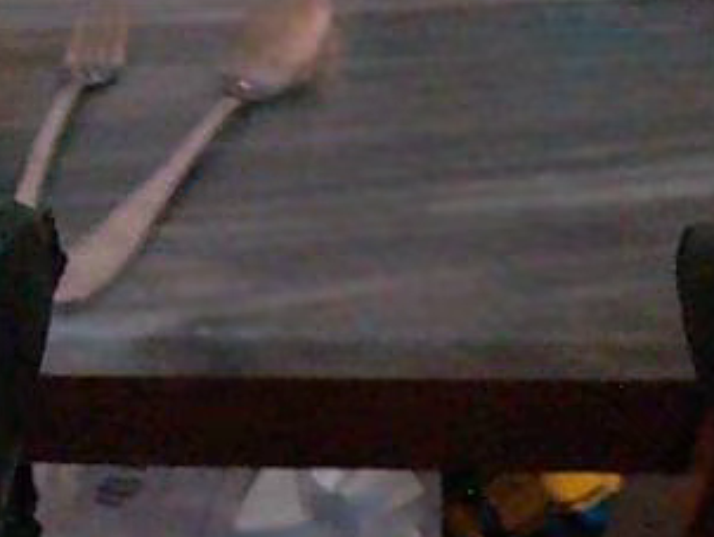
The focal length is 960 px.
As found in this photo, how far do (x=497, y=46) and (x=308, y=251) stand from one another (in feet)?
0.524

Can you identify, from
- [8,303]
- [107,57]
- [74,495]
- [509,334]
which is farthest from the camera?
[74,495]

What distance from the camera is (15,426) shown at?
0.087 meters

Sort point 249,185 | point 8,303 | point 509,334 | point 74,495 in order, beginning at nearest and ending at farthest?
point 8,303, point 509,334, point 249,185, point 74,495

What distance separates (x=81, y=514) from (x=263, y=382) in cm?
55.4

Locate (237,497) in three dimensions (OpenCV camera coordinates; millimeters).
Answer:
(-95, 179, 760)

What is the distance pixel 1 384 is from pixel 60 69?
298 mm

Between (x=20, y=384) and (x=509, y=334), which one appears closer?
(x=20, y=384)

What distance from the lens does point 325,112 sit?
338 mm

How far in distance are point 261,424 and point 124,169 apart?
0.323ft

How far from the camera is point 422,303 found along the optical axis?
0.836 ft

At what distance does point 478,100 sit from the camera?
347 mm

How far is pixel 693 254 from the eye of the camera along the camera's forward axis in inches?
3.95

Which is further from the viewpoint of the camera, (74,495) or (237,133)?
(74,495)

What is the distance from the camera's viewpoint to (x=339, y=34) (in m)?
0.393

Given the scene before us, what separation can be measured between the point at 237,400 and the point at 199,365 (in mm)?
15

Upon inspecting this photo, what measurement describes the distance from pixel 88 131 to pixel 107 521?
1.624 ft

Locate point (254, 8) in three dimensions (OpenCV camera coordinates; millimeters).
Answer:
(-46, -115, 413)

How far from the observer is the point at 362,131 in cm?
32.7

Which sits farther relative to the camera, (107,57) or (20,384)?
(107,57)

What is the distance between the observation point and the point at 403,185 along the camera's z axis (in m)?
0.300

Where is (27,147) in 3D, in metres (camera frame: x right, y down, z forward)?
(-0.111, -0.041, 0.314)

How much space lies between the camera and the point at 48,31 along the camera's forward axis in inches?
15.32
